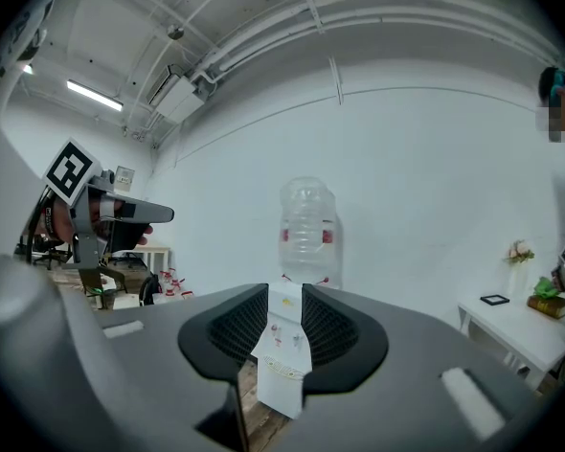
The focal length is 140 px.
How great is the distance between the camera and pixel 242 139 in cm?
121.3

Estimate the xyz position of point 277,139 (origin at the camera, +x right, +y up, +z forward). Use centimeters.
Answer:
(-4.2, 67.3, 101.2)

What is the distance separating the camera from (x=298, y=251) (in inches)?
23.41

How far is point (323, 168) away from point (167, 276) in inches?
74.22

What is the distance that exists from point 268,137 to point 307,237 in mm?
930

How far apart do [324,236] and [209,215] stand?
115.1cm

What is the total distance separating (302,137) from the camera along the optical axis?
2.990ft

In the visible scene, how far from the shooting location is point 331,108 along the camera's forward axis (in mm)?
815

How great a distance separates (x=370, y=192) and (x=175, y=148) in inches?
124.11

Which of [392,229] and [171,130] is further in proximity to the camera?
[171,130]

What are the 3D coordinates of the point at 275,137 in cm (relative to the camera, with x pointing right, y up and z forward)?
(-5.8, 70.0, 102.5)

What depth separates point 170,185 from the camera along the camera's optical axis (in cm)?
198.4

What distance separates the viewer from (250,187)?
3.561ft

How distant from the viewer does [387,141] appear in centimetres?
64.2

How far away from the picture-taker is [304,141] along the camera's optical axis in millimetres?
901

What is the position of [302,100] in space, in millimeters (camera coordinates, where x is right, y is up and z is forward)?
(161, 1034, 941)

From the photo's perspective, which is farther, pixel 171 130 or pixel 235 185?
pixel 171 130

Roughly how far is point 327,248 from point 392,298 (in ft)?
1.483

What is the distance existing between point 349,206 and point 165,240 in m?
2.434

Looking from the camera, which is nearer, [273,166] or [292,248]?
[292,248]

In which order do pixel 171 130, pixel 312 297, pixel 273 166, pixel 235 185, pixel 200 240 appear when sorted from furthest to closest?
pixel 171 130, pixel 200 240, pixel 235 185, pixel 273 166, pixel 312 297

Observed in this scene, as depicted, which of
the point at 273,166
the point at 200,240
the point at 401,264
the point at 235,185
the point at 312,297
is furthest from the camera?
the point at 200,240

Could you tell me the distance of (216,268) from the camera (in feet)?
3.906
